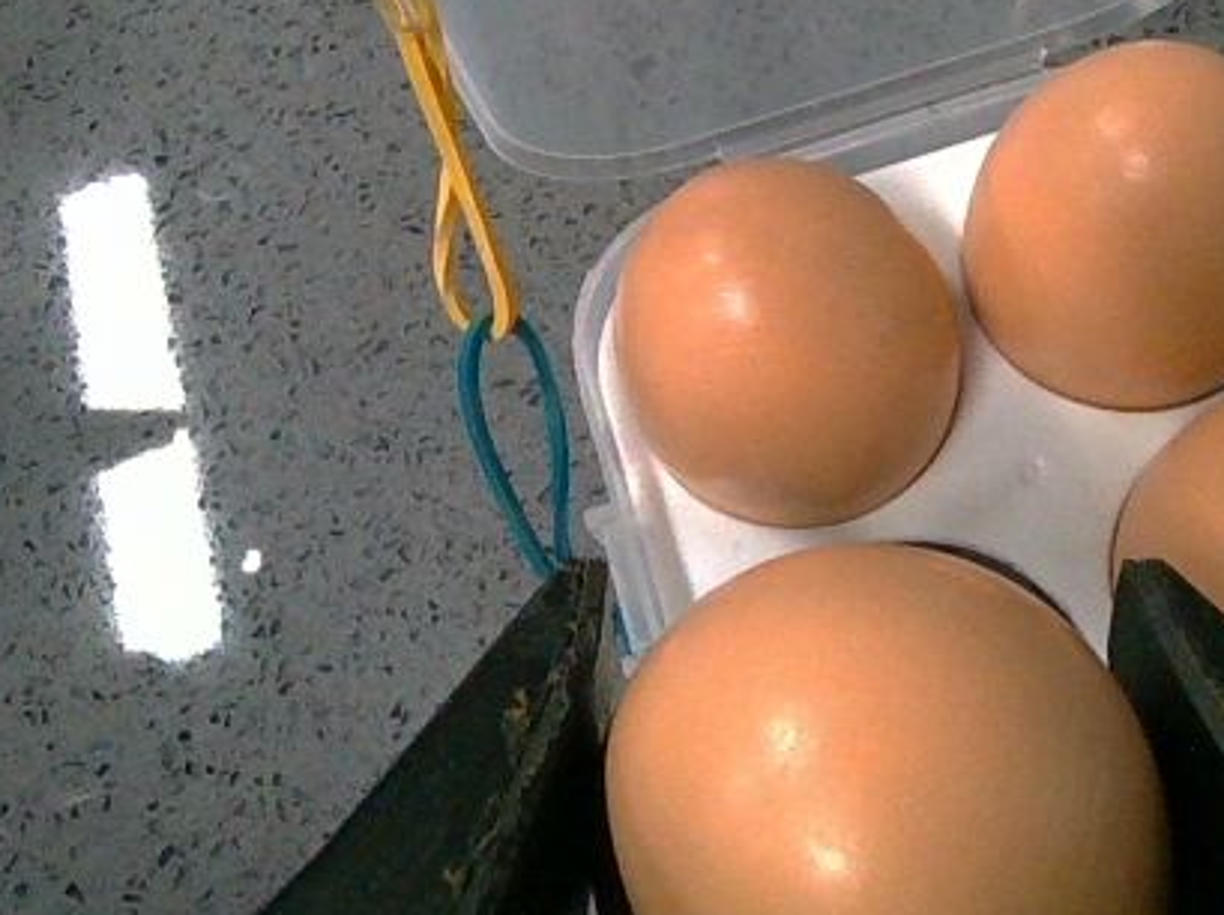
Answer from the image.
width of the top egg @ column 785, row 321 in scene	1.6 in.
